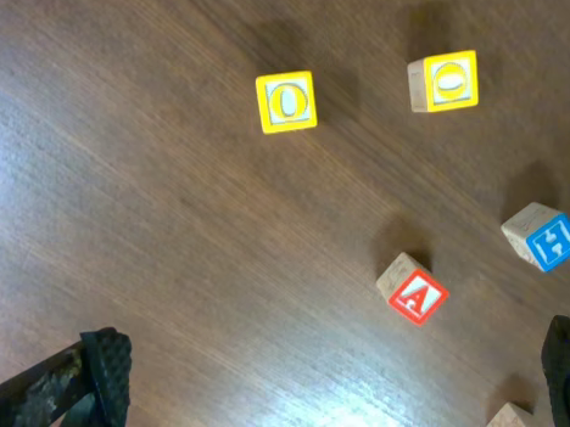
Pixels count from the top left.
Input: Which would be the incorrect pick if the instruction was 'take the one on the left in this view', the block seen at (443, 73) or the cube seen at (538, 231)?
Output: The cube
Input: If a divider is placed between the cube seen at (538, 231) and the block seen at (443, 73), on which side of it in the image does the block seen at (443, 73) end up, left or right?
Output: Left
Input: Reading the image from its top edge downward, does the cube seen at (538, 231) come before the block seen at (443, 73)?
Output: No
